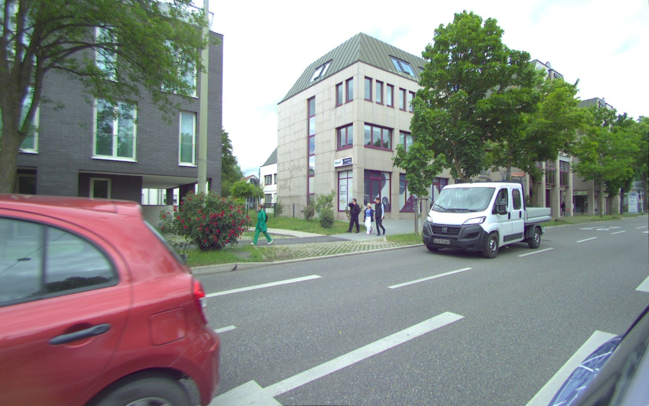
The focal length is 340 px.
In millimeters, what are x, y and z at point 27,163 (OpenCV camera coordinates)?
(-11649, -1362, 13357)

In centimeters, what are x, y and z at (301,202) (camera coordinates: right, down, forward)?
(-171, 33, 2978)

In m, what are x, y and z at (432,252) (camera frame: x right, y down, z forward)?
(3.40, 1.55, 10.16)

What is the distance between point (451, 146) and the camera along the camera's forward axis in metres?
20.4

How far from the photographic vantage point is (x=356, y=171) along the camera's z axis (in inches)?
937

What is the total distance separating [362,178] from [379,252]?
14.2 meters

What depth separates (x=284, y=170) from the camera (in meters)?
32.4

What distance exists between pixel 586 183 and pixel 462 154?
35956mm

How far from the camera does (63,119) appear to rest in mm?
14058

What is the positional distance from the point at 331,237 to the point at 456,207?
645 cm

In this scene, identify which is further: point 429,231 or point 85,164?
point 85,164

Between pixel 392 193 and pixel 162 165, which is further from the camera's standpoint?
pixel 392 193

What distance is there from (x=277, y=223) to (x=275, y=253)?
1329 centimetres

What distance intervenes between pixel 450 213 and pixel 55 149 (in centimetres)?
1552

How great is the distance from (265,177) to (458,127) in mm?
46987

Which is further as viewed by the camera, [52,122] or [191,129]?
[191,129]

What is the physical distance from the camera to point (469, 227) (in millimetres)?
9290

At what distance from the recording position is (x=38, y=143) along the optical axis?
1371 cm

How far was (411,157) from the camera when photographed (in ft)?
49.1

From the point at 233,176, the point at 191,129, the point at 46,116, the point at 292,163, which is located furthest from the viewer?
the point at 233,176

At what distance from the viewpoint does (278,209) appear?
29364 mm

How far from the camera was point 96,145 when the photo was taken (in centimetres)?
1494

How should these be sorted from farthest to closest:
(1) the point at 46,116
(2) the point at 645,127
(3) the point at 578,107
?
(2) the point at 645,127 > (3) the point at 578,107 > (1) the point at 46,116
